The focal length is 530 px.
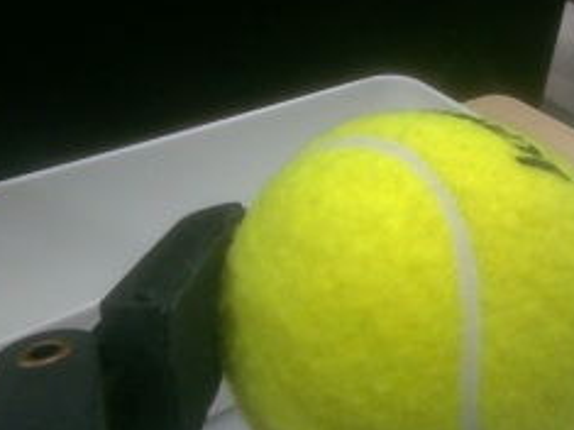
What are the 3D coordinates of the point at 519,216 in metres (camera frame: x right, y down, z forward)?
(0.032, 0.000, 0.068)

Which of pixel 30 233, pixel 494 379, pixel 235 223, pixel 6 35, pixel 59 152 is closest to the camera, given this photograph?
pixel 494 379

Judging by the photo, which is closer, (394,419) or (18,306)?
(394,419)

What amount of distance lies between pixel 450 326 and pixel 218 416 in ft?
0.68

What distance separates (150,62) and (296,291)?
1.12m

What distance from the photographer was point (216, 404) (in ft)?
0.80

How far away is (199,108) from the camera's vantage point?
1.21 metres

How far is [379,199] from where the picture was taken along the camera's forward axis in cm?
7.2

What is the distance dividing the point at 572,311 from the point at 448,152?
1.10 inches

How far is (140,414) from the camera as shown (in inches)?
2.93

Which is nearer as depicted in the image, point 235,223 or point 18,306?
point 235,223

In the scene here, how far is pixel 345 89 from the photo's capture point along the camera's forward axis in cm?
28.9

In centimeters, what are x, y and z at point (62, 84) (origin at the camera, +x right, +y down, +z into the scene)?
(-42.1, -24.9, 107.3)

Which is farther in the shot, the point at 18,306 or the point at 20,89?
the point at 20,89

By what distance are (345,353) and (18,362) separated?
0.130ft

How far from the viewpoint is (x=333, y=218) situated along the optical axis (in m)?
0.07

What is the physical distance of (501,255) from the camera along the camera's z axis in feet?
0.22

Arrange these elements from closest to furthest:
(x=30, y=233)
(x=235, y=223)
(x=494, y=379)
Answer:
(x=494, y=379) < (x=235, y=223) < (x=30, y=233)

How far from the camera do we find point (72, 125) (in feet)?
3.70

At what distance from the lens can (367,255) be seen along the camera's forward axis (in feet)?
0.23

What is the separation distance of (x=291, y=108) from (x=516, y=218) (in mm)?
221

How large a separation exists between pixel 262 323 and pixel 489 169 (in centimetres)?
3.9

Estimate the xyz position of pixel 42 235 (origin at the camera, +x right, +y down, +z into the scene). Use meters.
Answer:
(-0.109, 0.009, 0.259)
